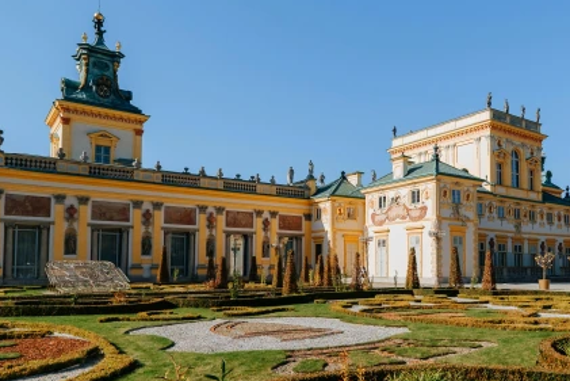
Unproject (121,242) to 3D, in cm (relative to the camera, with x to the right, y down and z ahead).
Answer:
(-1047, 339, 3577)

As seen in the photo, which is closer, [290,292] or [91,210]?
[290,292]

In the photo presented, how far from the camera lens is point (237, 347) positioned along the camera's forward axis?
35.4ft

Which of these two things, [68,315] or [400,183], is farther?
[400,183]

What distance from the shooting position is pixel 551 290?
26.9m

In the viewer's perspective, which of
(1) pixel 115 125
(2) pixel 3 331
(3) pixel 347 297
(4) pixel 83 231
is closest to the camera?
(2) pixel 3 331

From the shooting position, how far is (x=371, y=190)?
128 feet

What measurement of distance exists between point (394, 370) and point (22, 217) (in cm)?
2984

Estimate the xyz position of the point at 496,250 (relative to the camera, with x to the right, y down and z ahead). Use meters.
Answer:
(15.79, 4.47, 39.36)

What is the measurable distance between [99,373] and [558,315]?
14.0 metres

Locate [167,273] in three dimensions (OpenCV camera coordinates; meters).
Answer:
(-6.96, 4.98, 32.82)

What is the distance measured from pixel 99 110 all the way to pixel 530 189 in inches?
1348

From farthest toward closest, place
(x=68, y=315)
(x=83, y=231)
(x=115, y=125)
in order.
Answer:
(x=115, y=125) > (x=83, y=231) > (x=68, y=315)

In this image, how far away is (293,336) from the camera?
12212mm

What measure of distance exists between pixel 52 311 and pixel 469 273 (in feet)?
88.8

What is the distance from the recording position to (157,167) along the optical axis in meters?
37.4

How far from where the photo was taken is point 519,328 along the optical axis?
12.8 meters

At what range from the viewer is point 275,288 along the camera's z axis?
26202 mm

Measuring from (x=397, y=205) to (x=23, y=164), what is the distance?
23.2 metres

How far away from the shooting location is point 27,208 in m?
32.4

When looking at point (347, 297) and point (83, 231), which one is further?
point (83, 231)

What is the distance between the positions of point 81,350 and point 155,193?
27242 mm

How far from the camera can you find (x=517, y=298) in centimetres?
2133
